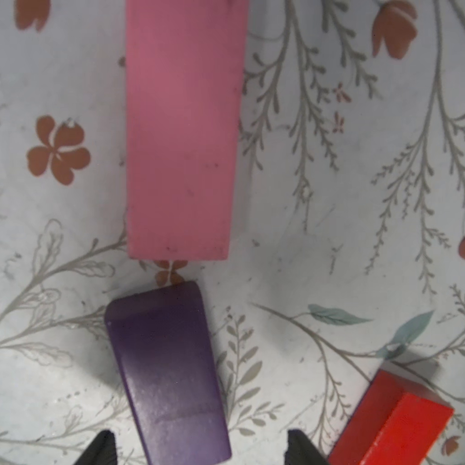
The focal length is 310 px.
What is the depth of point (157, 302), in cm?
9.1
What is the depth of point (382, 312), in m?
0.12
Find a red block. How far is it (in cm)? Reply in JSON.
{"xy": [390, 439], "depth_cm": 12.0}
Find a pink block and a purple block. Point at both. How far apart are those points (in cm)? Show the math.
Pink block: pixel (182, 132), depth ≈ 7.5 cm
Purple block: pixel (168, 377), depth ≈ 9.3 cm
Difference in the image plane ≈ 6.2 cm
Depth difference = 9.3 − 7.5 = 1.8 cm
Distance = √(difference in the image plane² + depth difference²) = √(6.2² + 1.8²) = 6.5 cm
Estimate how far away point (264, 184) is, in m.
0.10
